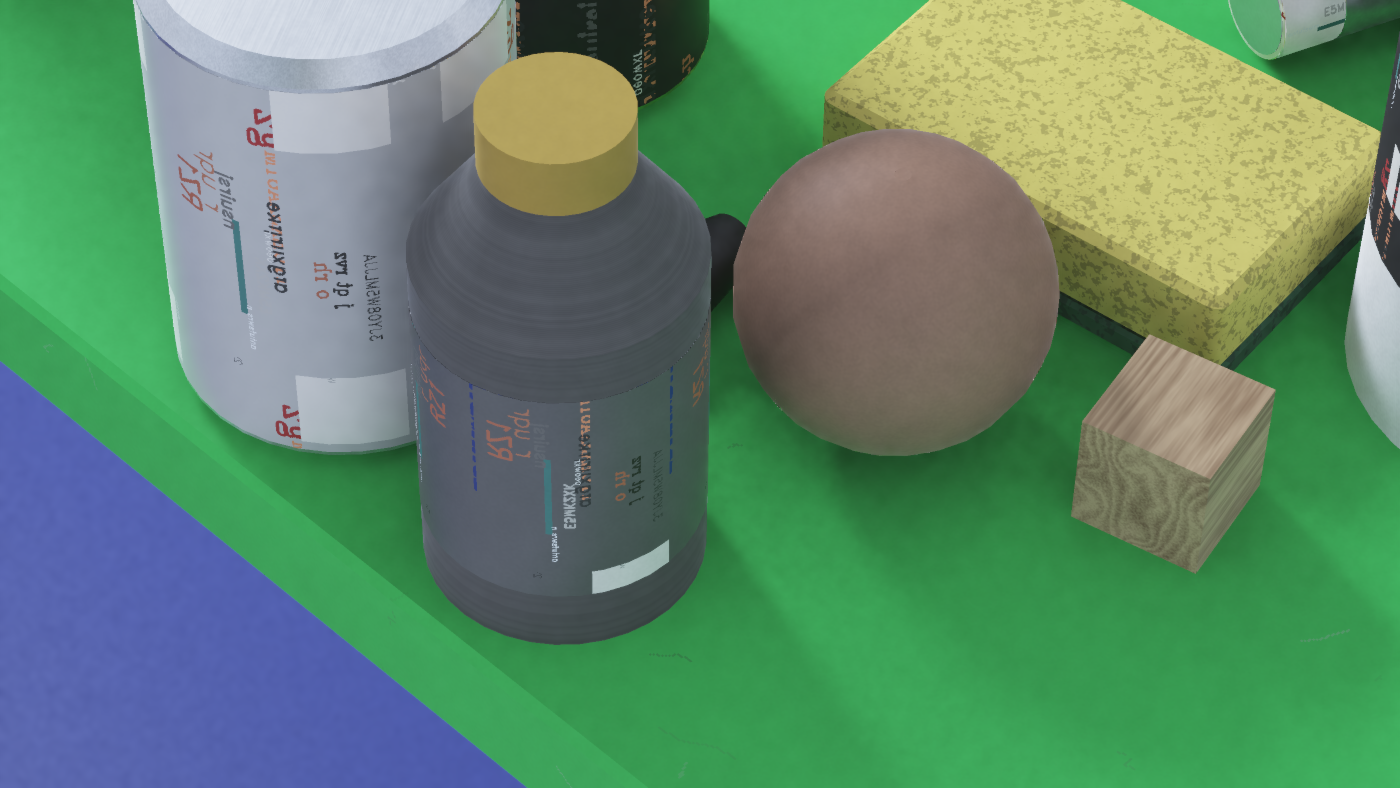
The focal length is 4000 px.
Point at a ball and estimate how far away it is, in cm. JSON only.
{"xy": [895, 292], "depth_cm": 78.4}
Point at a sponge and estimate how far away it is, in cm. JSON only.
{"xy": [1133, 160], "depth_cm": 85.3}
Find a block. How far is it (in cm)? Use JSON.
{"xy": [1172, 453], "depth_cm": 79.4}
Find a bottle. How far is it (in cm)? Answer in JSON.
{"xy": [560, 363], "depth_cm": 73.7}
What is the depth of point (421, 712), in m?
1.785
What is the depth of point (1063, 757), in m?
0.778
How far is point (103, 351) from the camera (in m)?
0.850
